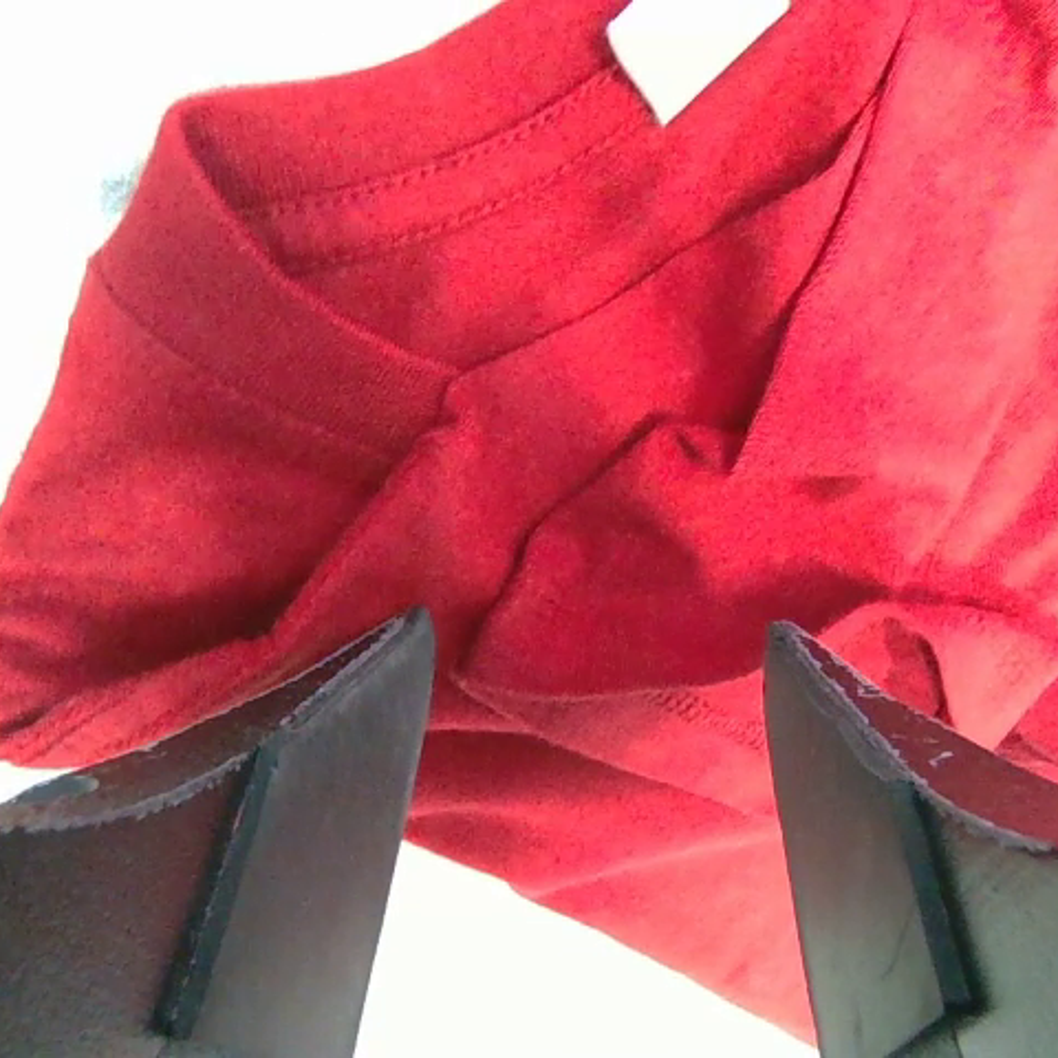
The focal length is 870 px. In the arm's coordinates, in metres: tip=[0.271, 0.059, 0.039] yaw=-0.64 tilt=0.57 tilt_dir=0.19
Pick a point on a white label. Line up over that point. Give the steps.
White label: at (673, 45)
Where the gripper would land: (564, 591)
Offset right in the picture ≈ 0.023 m
Offset up in the picture ≈ 0.092 m
Picture right, in the arm's axes = (cos(yaw), sin(yaw)) = (cos(-0.64), sin(-0.64)) = (0.802, -0.597)
Picture up, in the arm's axes = (-sin(yaw), cos(yaw)) = (0.597, 0.802)
Move = offset right × picture right + offset up × picture up = 0.023 × (0.802, -0.597) + 0.092 × (0.597, 0.802) = (0.073, 0.060) m
New position = tip + move = (0.271, 0.059) + (0.073, 0.060) = (0.344, 0.119) m
Distance to move = √(0.073² + 0.060²) = 0.094 m
Lined up already (within 0.02 m)? 0.094 ≥ 0.02, so no
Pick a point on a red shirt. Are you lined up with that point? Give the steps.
Red shirt: at (924, 353)
Where the gripper would land: (564, 591)
Offset right in the picture ≈ 0.074 m
Offset up in the picture ≈ 0.039 m
Picture right, in the arm's axes = (cos(yaw), sin(yaw)) = (cos(-0.64), sin(-0.64)) = (0.802, -0.597)
Picture up, in the arm's axes = (-sin(yaw), cos(yaw)) = (0.597, 0.802)
Move = offset right × picture right + offset up × picture up = 0.074 × (0.802, -0.597) + 0.039 × (0.597, 0.802) = (0.083, -0.013) m
New position = tip + move = (0.271, 0.059) + (0.083, -0.013) = (0.354, 0.046) m
Distance to move = √(0.083² + (-0.013)²) = 0.084 m
Lined up (within 0.02 m)? 0.084 ≥ 0.02, so no
